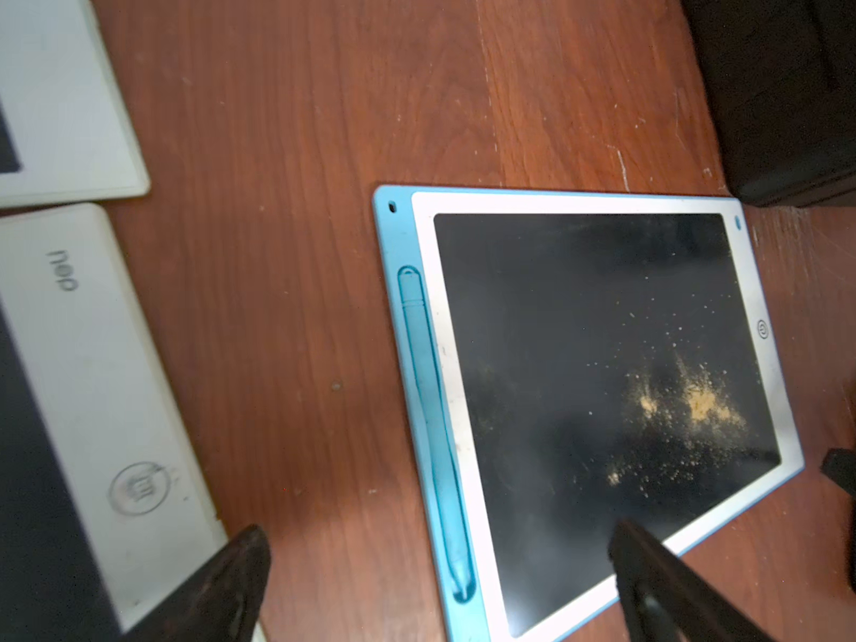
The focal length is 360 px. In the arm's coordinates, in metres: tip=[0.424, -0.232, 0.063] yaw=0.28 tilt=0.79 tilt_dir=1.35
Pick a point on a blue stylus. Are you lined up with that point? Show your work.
Blue stylus: at (431, 423)
Where the gripper would land if lowered vertically: (390, 497)
Error right in the picture ≈ 0.016 m
Error up in the picture ≈ 0.026 m
Picture right, in the arm's axes = (cos(yaw), sin(yaw)) = (cos(0.28), sin(0.28)) = (0.961, 0.276)
Picture up, in the arm's axes = (-sin(yaw), cos(yaw)) = (-0.276, 0.961)
Move = error right · picture right + error up · picture up = 0.016 · (0.961, 0.276) + 0.026 · (-0.276, 0.961) = (0.008, 0.029) m
Goal = tip + move = (0.424, -0.232) + (0.008, 0.029) = (0.432, -0.203) m
Distance to move = √(0.008² + 0.029²) = 0.030 m
Lined up (within 0.02 m)? 0.030 ≥ 0.02, so no
